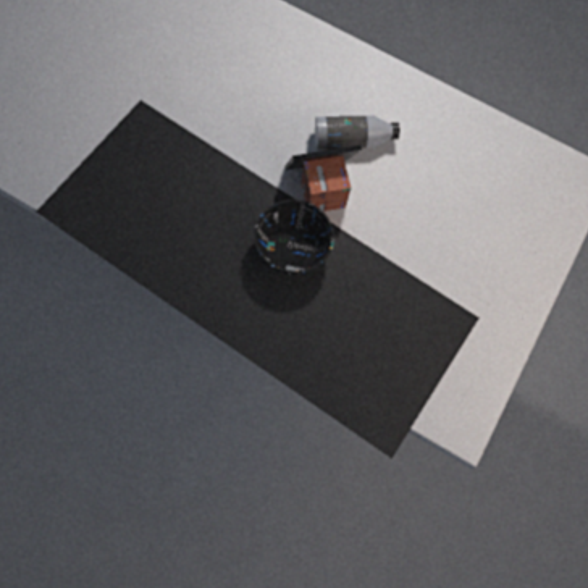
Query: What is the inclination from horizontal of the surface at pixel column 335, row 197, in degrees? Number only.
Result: 89
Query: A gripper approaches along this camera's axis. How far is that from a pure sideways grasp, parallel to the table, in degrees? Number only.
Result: 70
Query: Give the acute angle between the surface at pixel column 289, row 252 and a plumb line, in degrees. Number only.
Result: 90
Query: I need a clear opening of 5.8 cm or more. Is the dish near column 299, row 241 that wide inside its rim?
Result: Yes.
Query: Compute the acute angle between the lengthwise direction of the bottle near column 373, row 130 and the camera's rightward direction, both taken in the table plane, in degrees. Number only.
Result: 4
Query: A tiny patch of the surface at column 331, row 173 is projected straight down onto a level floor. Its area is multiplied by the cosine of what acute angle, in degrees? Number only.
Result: 0
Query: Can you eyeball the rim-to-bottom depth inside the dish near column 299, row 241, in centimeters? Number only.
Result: 4.7
